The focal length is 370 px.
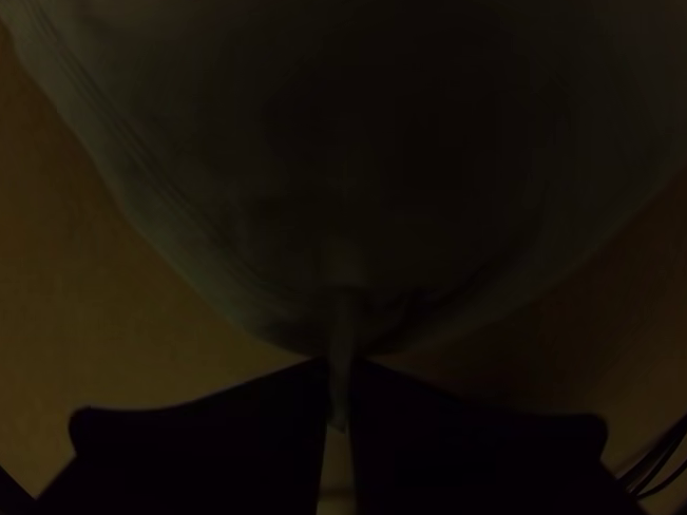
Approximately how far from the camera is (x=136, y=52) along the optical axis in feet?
0.283

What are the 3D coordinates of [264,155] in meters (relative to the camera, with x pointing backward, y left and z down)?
(-0.090, 0.020, -0.026)

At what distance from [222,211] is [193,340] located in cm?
4.9

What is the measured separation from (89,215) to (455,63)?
12.3cm

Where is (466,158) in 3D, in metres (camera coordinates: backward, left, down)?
(-0.090, -0.032, -0.026)

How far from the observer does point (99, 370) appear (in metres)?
0.119

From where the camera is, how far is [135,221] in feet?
0.332

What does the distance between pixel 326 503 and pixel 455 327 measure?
10.5 cm

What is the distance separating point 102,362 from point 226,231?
0.084 meters

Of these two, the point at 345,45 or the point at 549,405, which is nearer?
the point at 345,45

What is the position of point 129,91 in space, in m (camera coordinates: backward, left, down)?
(-0.090, 0.066, -0.052)

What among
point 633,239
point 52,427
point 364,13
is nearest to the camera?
point 364,13

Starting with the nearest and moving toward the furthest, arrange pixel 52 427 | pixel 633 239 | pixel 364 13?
1. pixel 364 13
2. pixel 633 239
3. pixel 52 427

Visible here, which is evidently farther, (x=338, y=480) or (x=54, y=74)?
(x=338, y=480)

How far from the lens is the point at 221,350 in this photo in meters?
0.115

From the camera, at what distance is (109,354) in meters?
0.117

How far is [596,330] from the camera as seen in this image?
115 millimetres

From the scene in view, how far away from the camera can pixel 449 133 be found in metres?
0.088

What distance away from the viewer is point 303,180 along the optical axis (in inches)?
3.62

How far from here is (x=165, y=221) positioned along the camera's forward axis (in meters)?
0.094

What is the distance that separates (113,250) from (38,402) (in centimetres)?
11.3

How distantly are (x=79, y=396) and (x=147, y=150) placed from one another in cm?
11.6

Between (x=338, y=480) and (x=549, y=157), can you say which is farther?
(x=338, y=480)
